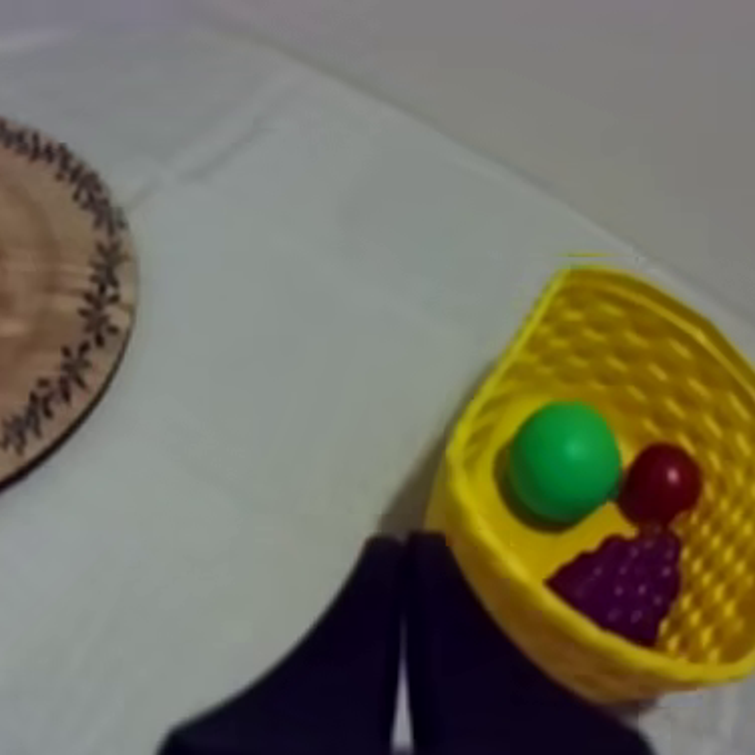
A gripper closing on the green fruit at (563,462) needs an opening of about 63 mm.
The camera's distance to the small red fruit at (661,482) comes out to 441 mm.
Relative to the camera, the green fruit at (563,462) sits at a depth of 413 mm.
